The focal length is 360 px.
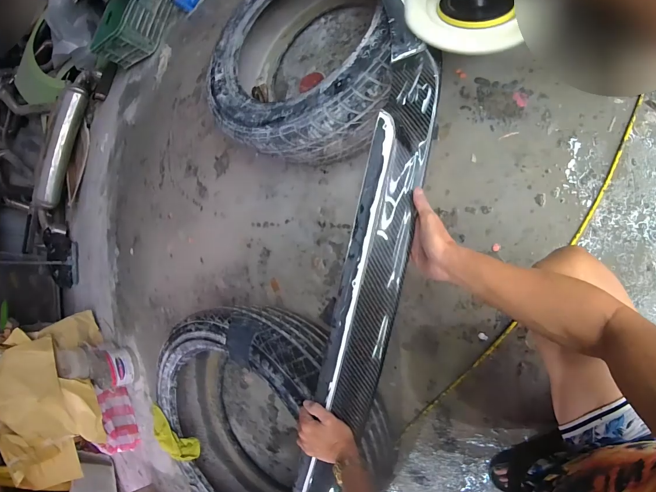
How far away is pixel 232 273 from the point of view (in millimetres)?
1099

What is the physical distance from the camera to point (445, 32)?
487 millimetres

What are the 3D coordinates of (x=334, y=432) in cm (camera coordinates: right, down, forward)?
(-0.6, 29.7, 52.1)

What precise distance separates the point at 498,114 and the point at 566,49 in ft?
0.90

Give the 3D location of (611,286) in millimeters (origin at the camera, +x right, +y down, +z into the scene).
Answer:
(338, 54, 331)

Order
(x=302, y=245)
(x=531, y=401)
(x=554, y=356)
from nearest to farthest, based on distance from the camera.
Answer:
(x=554, y=356) → (x=531, y=401) → (x=302, y=245)

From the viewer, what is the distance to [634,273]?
52.2 cm

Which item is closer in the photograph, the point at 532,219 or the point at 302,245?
the point at 532,219

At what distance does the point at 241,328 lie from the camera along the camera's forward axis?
0.73 metres

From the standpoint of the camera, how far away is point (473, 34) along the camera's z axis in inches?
18.55

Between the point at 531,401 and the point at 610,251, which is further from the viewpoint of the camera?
the point at 531,401

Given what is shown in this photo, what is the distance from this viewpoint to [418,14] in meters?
0.51

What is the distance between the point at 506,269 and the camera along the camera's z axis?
1.244ft

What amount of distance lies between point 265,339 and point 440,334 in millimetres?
381

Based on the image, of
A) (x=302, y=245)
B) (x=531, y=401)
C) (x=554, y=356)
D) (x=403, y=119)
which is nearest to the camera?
(x=554, y=356)

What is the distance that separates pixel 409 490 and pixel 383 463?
209 millimetres

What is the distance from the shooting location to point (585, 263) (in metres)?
0.35

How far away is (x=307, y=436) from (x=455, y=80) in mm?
821

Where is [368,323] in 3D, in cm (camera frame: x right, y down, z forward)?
(5.8, 11.8, 53.3)

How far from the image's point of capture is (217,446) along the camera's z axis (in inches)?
43.08

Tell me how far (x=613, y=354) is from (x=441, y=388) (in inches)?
21.48

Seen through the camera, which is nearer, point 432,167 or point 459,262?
point 459,262

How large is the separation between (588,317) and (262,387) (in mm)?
951
